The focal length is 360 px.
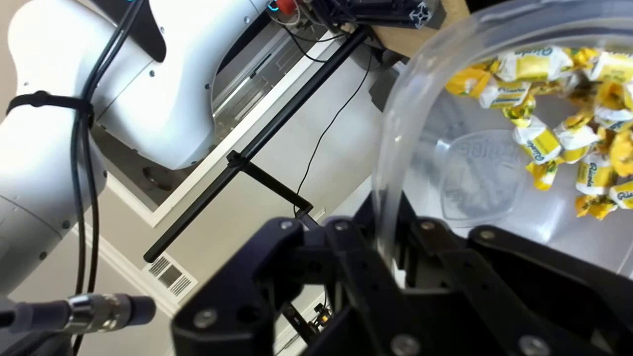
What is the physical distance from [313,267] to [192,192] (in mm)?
2385

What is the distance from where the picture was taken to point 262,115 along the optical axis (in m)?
2.187

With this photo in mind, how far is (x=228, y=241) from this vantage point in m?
2.335

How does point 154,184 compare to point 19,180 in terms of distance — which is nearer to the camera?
point 19,180

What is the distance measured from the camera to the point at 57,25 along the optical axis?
43.0cm

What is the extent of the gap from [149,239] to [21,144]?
2.213 m

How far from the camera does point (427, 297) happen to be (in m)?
0.094

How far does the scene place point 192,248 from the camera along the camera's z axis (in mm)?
2330

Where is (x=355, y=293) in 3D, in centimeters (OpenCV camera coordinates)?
(0.9, 2.8, 8.9)

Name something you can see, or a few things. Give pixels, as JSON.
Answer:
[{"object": "bowl", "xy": [479, 183]}]

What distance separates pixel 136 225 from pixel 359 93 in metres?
1.681

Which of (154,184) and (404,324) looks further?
(154,184)

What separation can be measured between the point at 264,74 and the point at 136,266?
1822 mm

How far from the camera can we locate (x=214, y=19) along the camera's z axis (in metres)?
0.457

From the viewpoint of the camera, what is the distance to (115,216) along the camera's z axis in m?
2.397

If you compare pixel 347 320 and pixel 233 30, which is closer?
pixel 347 320

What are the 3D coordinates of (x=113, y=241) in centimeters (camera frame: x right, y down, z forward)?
(-136.7, 41.4, 241.6)

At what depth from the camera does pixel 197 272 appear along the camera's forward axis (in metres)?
2.393
